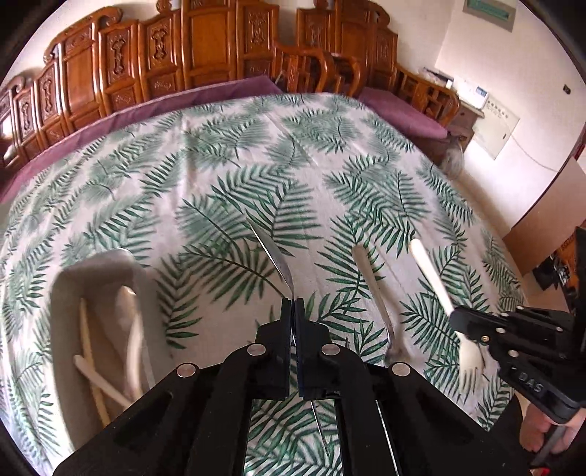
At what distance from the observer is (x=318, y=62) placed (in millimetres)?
574

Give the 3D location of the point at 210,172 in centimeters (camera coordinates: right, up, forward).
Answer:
(-12.1, 11.4, 30.3)

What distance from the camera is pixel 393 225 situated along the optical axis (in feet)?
0.945

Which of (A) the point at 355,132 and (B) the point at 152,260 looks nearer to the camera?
(B) the point at 152,260

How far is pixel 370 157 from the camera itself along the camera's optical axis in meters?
0.375

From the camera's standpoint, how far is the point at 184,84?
787 millimetres

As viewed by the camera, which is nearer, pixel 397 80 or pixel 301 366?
pixel 301 366

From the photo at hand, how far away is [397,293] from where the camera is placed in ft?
0.763

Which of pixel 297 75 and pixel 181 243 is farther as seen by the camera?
pixel 297 75

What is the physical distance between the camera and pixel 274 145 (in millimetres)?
358

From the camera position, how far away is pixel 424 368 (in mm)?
186

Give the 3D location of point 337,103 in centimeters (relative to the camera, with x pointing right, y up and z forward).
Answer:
(12.4, 40.2, 52.1)

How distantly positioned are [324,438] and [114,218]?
0.362 meters

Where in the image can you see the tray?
(66,281)

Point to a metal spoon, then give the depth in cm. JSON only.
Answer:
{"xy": [275, 258], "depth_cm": 24.0}

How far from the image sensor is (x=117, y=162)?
308mm

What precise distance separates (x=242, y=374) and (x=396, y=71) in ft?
5.482

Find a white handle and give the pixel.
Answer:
(430, 273)

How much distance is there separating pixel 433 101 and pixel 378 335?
136.2 centimetres

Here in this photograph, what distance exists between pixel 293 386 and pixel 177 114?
1.874ft
